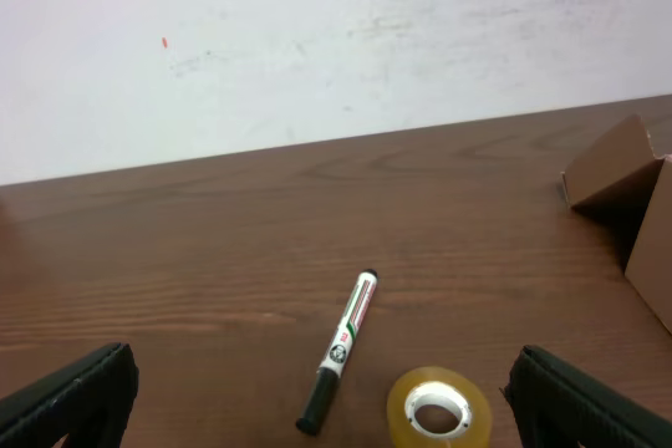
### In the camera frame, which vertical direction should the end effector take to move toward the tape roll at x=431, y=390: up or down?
down

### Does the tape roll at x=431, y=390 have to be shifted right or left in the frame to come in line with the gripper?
left

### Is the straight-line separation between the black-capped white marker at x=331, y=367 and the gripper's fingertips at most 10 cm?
no

